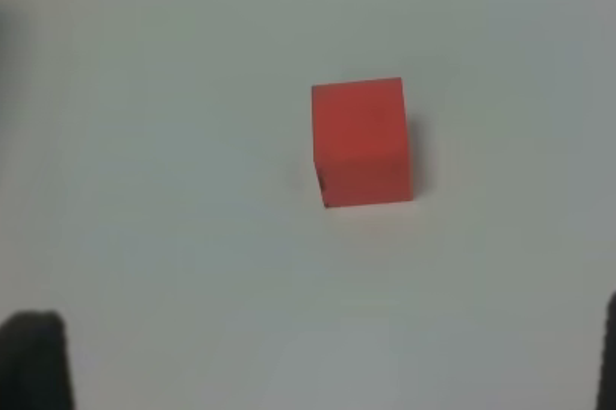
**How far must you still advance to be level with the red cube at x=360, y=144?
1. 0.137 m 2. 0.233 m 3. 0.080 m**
2

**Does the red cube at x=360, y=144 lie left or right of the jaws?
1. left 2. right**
2

